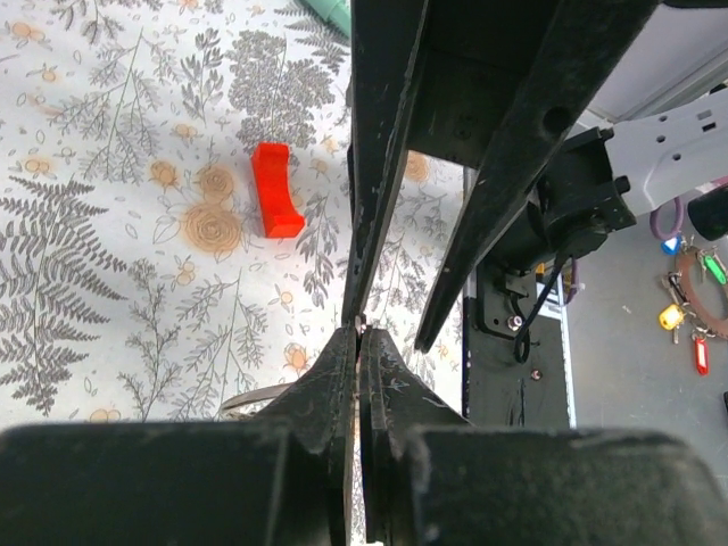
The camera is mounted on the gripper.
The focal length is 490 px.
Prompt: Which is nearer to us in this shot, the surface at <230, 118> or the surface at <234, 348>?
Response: The surface at <234, 348>.

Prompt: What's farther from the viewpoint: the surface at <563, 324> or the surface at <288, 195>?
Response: The surface at <563, 324>.

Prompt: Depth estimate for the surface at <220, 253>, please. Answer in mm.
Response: 373 mm.

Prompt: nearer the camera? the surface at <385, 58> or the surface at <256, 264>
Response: The surface at <385, 58>.

